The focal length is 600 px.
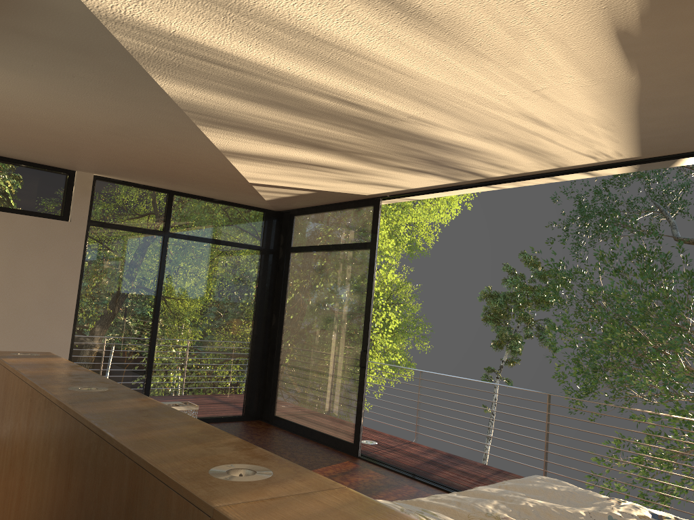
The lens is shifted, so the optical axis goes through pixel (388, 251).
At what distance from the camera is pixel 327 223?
6.52 m

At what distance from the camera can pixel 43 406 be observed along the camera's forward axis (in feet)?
7.16

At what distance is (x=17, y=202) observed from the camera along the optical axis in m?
5.48

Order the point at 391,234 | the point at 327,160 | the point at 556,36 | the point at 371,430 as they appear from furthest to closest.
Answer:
the point at 391,234
the point at 371,430
the point at 327,160
the point at 556,36

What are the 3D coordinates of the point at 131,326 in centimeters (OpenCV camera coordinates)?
(-264, 77, 612)

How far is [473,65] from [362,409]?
174 inches

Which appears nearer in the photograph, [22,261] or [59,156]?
[59,156]

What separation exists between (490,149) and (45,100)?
84.4 inches

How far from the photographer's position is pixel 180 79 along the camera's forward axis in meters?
1.82

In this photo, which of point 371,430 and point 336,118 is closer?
point 336,118

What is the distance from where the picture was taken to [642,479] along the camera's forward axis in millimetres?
7986

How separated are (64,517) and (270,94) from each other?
147 centimetres

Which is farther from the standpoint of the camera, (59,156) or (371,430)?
(371,430)

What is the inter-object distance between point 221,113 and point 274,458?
1341 mm

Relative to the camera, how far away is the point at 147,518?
1.33m

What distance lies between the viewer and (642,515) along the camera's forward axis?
2525 millimetres

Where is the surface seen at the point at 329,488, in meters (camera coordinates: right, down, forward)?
(-0.13, 0.51, 1.28)

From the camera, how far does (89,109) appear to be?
2.46 meters

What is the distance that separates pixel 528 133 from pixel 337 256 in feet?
12.1

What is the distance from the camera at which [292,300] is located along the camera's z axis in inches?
269

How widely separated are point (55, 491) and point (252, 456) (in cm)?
87

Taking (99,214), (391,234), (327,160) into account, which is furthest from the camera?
(391,234)

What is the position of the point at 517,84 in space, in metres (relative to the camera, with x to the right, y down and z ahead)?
(0.43, -0.56, 2.01)
